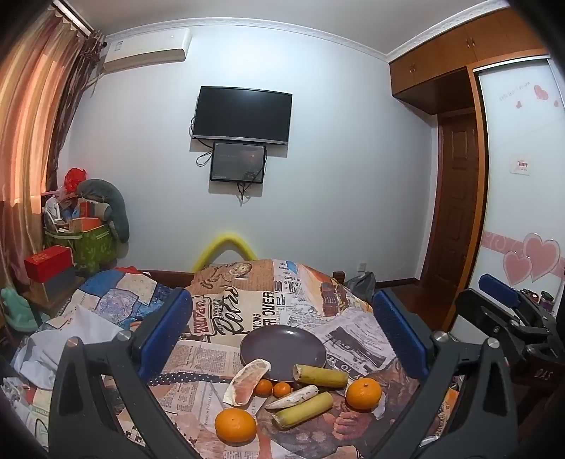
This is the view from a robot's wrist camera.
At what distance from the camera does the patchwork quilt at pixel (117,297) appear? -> 29.4 in
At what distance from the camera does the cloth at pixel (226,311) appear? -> 24.8 in
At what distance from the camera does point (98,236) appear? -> 45.6 in
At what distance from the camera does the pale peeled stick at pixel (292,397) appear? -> 11.0 in
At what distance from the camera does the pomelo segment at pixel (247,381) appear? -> 12.5 in
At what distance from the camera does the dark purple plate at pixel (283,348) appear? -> 18.3 in
